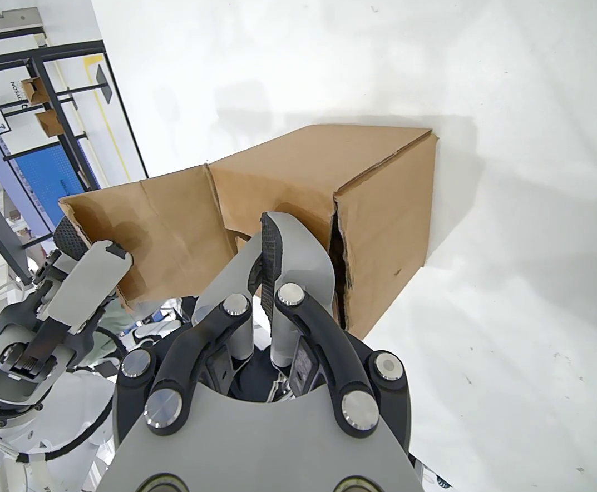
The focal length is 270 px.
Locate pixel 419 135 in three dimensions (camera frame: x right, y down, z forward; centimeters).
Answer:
(5.6, -5.1, 12.5)

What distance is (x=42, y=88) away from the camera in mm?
875

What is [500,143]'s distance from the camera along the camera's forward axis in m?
0.115

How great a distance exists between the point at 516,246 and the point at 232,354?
0.452 ft

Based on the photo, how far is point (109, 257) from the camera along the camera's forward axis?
0.140m

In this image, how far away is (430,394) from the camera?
0.230m

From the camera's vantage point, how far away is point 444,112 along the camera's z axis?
0.123 metres

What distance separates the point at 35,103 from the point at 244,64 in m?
1.292

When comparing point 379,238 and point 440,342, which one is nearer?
point 379,238

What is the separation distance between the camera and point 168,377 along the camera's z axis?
0.062m

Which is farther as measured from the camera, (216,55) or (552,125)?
(216,55)

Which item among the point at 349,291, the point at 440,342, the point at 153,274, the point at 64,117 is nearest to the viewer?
the point at 349,291

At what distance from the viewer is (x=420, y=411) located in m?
0.250

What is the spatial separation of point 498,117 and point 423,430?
0.273 meters

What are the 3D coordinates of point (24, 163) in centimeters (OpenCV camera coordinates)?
(-370.8, -109.4, 313.5)

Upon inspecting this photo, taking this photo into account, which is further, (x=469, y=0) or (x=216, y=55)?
(x=216, y=55)

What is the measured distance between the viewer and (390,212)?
0.394 ft

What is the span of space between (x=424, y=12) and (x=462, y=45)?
0.022 meters

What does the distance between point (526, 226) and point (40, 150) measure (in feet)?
15.990

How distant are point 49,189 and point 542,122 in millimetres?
4891

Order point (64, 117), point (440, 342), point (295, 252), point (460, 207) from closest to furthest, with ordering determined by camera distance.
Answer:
1. point (295, 252)
2. point (460, 207)
3. point (440, 342)
4. point (64, 117)

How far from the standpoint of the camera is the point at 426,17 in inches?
4.24

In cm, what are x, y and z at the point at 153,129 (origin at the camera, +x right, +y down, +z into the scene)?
(-20.5, -16.1, 34.8)
